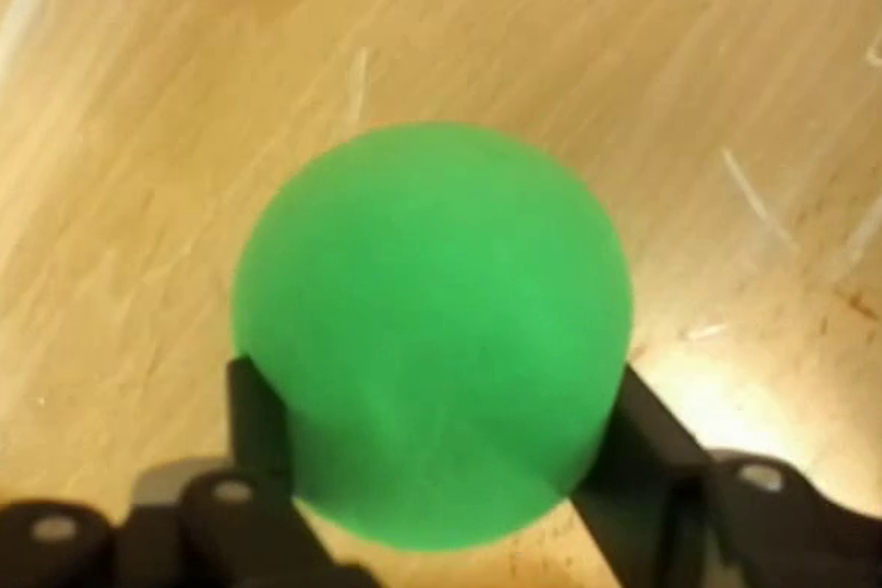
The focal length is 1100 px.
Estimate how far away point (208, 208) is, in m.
0.214
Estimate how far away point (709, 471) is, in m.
0.129
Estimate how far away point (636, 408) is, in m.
0.150
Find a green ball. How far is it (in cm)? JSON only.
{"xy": [433, 307], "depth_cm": 14.0}
